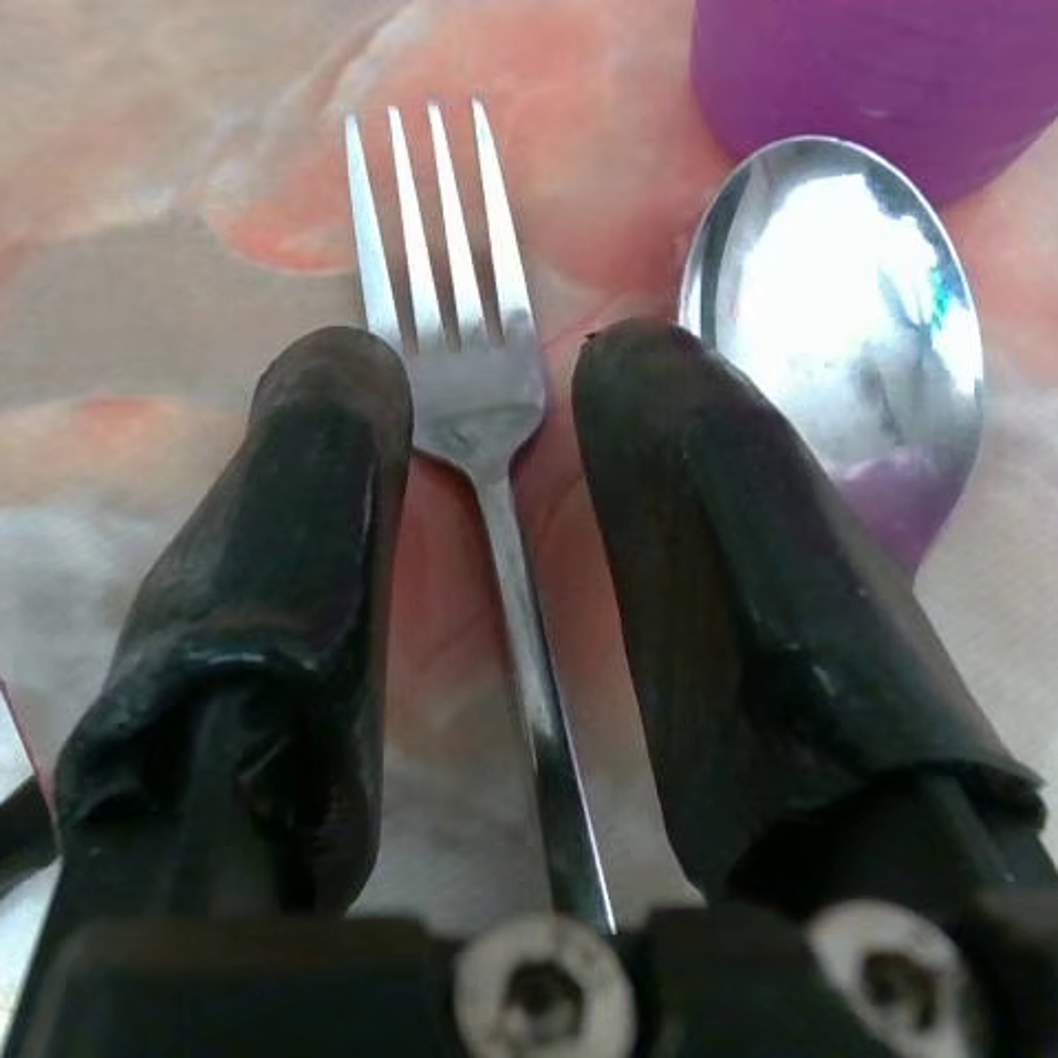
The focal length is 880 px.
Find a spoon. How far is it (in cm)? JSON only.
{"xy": [840, 309], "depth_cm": 10.4}
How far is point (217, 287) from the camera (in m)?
0.137
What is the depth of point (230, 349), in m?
0.131
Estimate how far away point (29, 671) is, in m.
0.111
